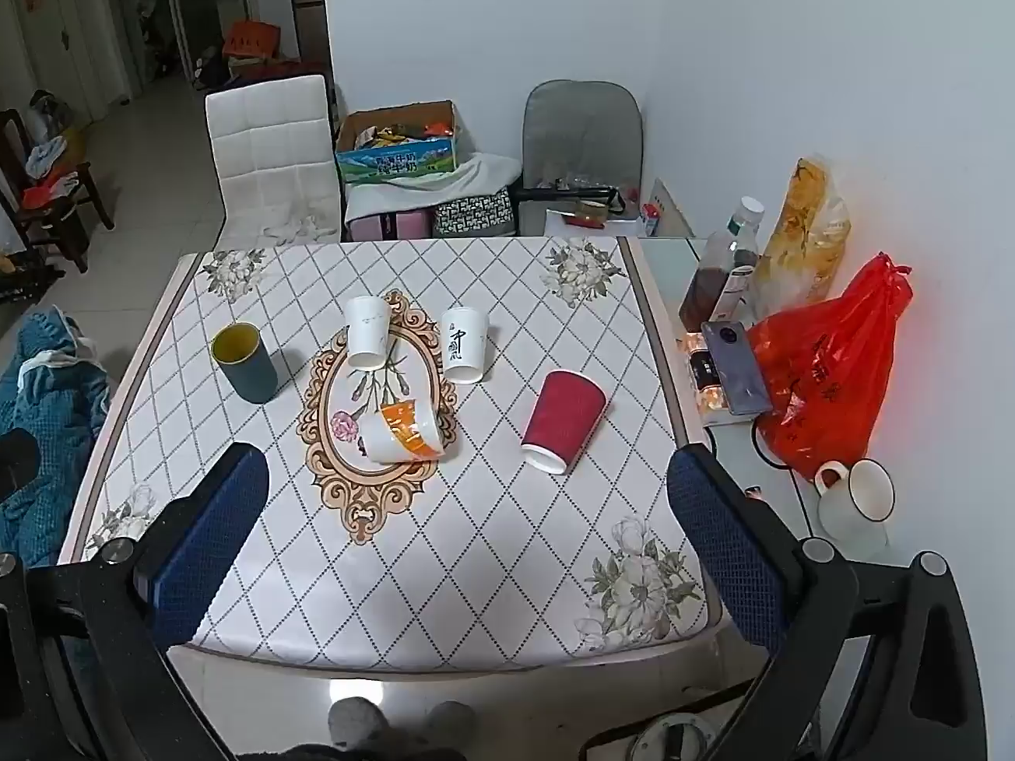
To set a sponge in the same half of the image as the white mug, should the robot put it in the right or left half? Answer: right
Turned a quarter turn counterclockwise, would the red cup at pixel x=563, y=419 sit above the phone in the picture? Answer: no
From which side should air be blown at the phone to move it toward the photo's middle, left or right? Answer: right
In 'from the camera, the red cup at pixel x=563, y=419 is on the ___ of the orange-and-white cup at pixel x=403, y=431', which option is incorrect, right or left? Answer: left
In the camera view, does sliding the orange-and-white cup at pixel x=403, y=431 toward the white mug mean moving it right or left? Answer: right
